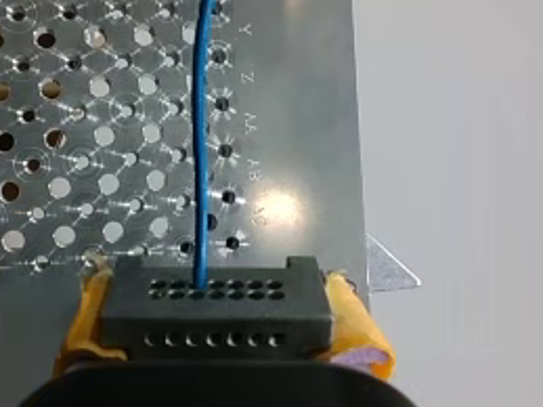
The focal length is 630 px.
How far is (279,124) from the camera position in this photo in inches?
10.87

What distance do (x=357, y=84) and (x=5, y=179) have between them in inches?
6.50

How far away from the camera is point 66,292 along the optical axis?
252mm

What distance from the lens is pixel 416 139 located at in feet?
1.042

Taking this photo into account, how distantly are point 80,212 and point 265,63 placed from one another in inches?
3.97

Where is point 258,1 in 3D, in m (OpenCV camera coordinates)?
(-0.006, -0.086, 0.271)

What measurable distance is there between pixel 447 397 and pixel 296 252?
0.409ft

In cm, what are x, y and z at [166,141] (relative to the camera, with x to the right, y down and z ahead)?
(-4.4, -2.6, 26.1)

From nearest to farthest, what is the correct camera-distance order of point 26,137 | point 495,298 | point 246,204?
point 26,137
point 246,204
point 495,298

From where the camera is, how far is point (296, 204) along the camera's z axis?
0.918 ft

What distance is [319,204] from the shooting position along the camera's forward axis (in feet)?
0.928

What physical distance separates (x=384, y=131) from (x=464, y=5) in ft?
0.244

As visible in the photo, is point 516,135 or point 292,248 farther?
point 516,135

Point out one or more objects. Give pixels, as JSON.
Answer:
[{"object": "black connector", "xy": [214, 305]}]

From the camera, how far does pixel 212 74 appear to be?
0.266 m

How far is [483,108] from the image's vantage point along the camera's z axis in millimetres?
328

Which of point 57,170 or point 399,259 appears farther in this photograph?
point 399,259

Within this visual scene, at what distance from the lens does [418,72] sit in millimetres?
316
